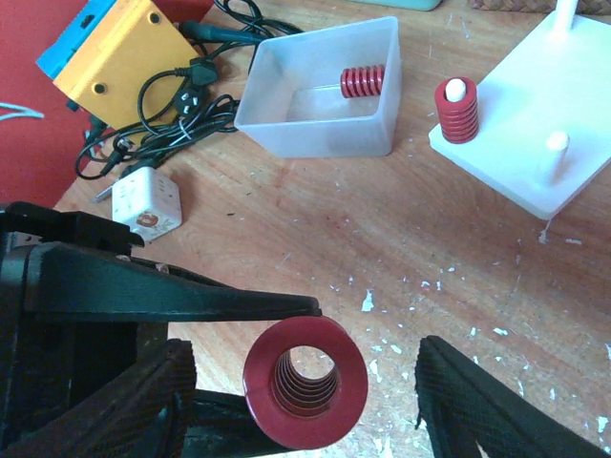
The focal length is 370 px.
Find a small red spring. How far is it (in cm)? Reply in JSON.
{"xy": [456, 110], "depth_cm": 27.5}
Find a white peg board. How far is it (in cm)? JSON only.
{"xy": [520, 181], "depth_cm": 28.6}
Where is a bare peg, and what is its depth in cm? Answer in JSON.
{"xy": [557, 145], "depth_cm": 22.8}
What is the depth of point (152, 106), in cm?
47.6
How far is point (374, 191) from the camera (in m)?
0.351
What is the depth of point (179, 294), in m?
0.103
